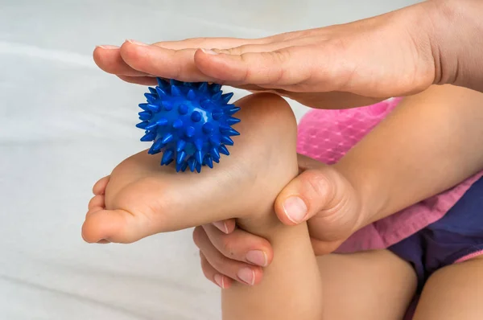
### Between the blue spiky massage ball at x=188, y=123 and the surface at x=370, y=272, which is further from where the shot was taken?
Comparing the blue spiky massage ball at x=188, y=123 and the surface at x=370, y=272, the more distant object is the surface at x=370, y=272.

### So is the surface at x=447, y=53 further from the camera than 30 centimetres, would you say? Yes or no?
yes

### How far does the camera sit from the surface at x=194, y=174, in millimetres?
The range from the camera to the surface at x=194, y=174 is 684 millimetres.

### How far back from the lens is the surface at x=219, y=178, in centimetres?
Relative to the camera, the surface at x=219, y=178 sits at a depth of 69 centimetres.

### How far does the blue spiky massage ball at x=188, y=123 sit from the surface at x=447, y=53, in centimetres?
Measured in 3D, the distance from the surface at x=447, y=53 to the blue spiky massage ball at x=188, y=123 is 24 centimetres.

